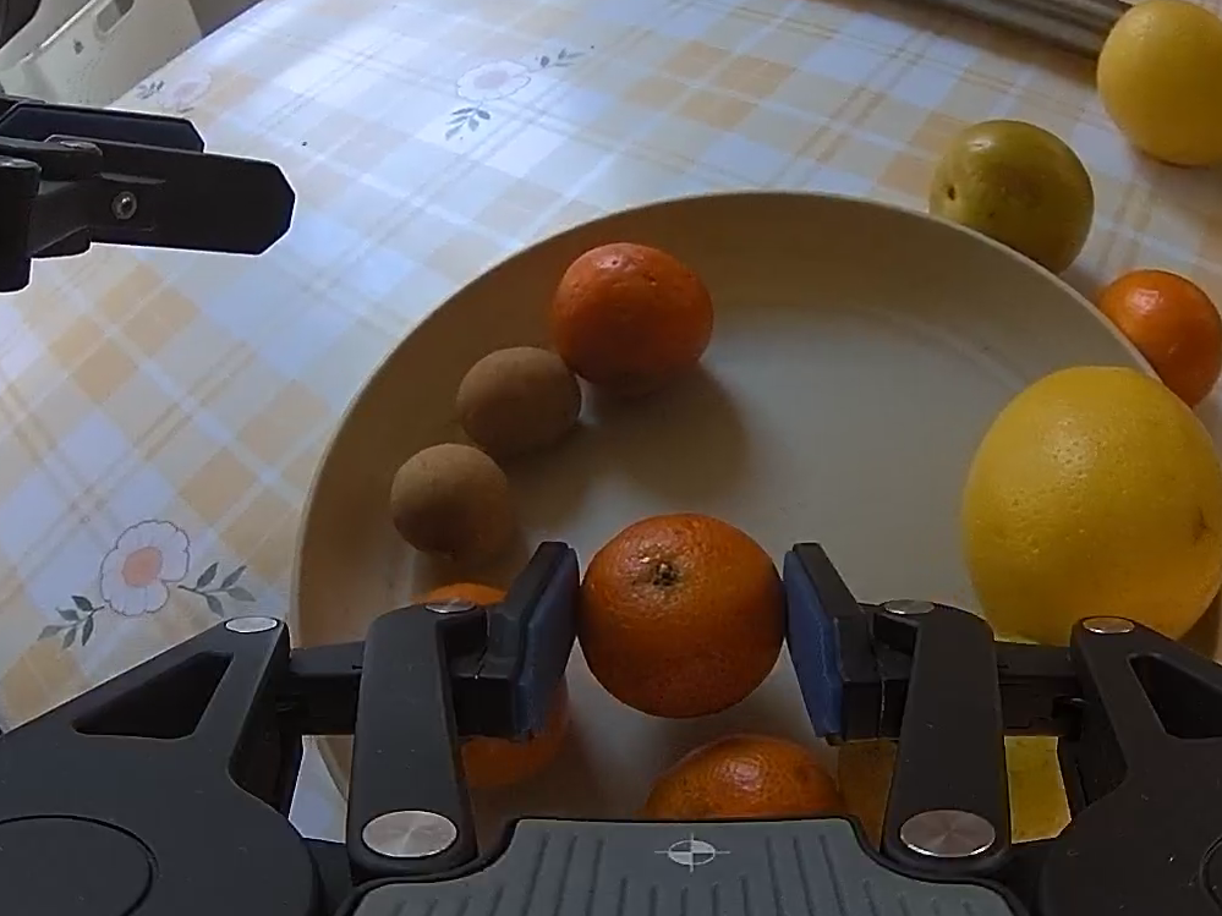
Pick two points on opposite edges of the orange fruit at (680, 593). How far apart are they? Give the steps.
Physical size ≈ 3.0 cm
Opposite edges: (680, 514), (680, 717)
Size in the image = 717 − 514 = 203 px
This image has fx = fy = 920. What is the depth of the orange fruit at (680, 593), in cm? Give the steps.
Distance from the camera = focal length × physical size / size in the image = 920 × 3.0 / 203 = 13.6 cm
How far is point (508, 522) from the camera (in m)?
0.198
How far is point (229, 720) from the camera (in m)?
0.066
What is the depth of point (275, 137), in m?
0.343
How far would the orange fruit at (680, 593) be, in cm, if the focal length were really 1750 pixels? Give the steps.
Distance from the camera = focal length × physical size / size in the image = 1750 × 3.0 / 203 = 25.9 cm
